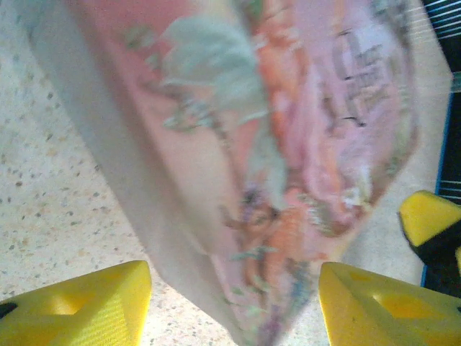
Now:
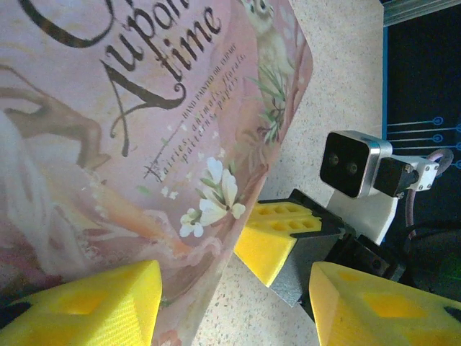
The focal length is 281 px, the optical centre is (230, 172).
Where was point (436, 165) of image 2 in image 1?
out of view
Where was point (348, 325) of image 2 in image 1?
on the gripper
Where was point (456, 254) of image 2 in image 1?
out of view
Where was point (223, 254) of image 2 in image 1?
moved
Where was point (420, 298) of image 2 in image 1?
on the gripper
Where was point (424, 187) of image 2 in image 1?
out of view
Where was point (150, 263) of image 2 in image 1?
on the gripper
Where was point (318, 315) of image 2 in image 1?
on the gripper
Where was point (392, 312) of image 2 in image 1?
on the gripper
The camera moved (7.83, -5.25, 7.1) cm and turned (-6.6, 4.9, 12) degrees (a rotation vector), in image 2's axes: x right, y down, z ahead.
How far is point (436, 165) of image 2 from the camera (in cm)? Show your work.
In image 1: out of view, so can't triangulate
Depth by eye ≈ 18.8 cm
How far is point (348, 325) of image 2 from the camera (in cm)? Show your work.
In image 1: it moves with the camera, so can't triangulate
Depth by eye ≈ 6.4 cm
